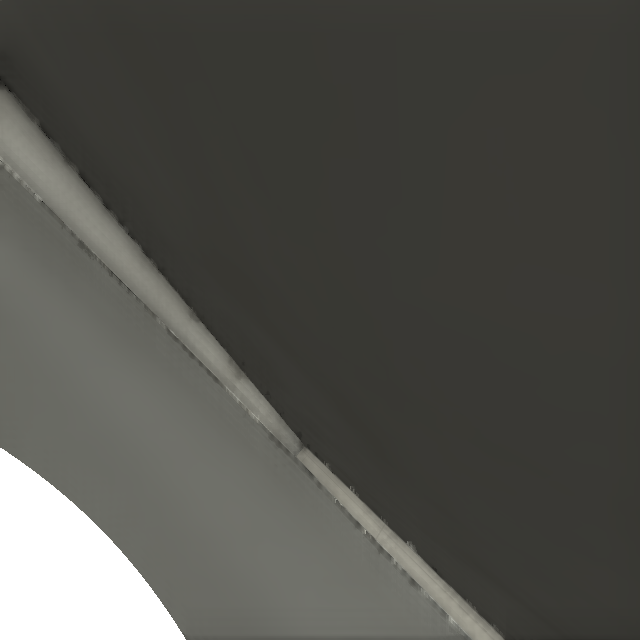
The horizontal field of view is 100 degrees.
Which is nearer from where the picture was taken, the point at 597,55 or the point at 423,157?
the point at 597,55

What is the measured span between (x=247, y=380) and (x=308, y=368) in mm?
800

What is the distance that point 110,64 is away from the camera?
149mm

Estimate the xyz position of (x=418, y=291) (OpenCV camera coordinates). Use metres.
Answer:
(0.038, -0.011, 0.103)

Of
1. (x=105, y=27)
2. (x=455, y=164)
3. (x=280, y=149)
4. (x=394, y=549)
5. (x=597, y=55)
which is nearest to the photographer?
(x=597, y=55)

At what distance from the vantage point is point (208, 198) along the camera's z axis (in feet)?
0.585

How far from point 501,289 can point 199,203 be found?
0.647 ft

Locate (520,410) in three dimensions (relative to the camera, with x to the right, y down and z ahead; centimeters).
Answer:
(8.0, 3.6, 10.8)

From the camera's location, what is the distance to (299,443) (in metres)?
1.511

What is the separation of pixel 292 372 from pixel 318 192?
0.300 meters

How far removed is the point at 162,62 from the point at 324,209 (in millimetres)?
97

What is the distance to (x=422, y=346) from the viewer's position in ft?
0.409

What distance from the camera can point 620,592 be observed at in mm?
152

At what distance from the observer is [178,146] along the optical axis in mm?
158

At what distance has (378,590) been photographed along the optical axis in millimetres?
72

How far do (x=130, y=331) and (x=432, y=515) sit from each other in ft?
1.471

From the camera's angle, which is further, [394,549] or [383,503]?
[394,549]

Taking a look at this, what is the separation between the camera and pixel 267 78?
86mm

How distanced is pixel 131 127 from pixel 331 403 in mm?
317

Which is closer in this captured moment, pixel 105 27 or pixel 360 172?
pixel 360 172

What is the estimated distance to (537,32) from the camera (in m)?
0.044

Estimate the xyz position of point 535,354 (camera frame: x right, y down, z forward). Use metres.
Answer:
(0.069, 0.011, 0.086)

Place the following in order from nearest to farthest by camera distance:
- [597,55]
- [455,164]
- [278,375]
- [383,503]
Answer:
[597,55] < [455,164] < [278,375] < [383,503]
